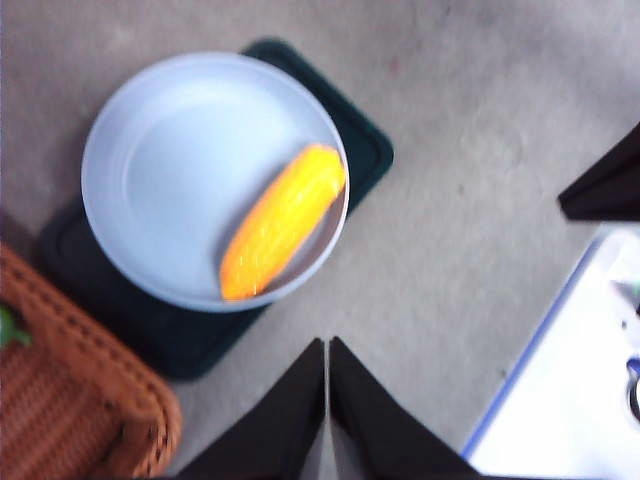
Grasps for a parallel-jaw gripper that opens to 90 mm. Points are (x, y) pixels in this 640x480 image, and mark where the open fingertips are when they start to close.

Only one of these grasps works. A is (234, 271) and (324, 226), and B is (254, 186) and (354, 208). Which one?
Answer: B

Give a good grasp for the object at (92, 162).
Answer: [[238, 214], [345, 237]]

